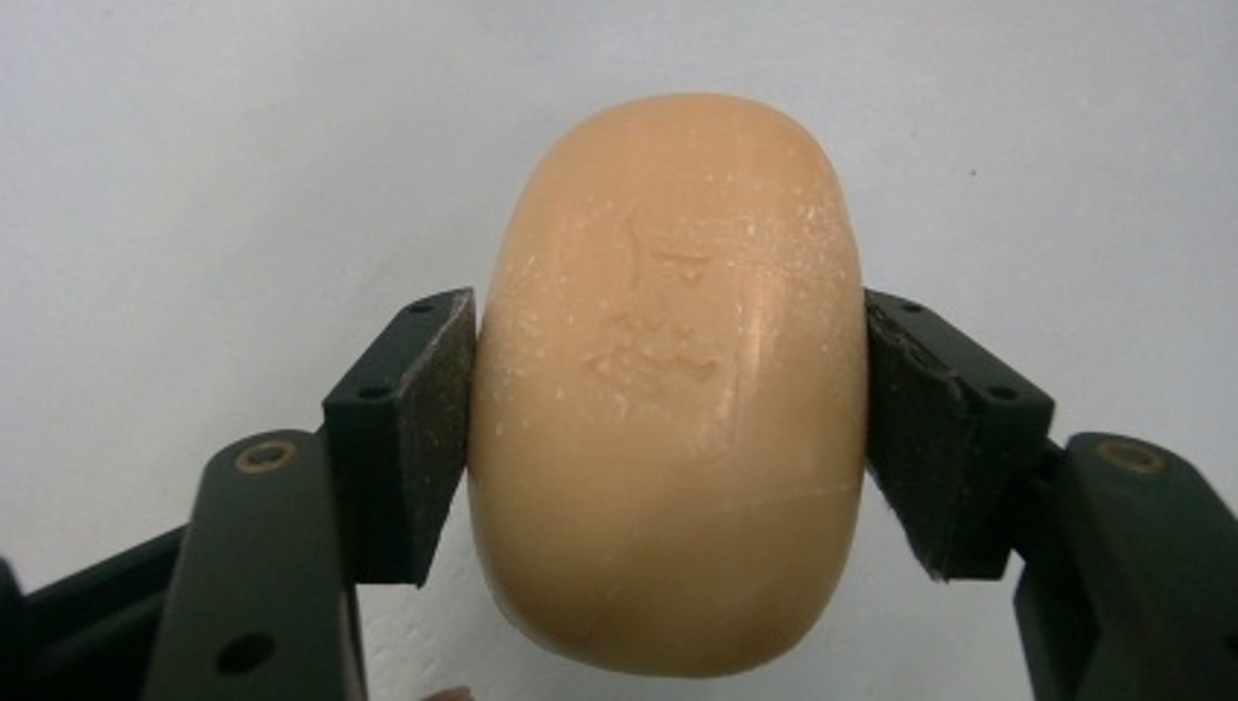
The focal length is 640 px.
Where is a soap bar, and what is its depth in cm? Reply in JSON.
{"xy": [673, 375], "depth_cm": 8.2}
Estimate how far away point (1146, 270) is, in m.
0.17
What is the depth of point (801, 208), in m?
0.09
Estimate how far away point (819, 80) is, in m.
0.18
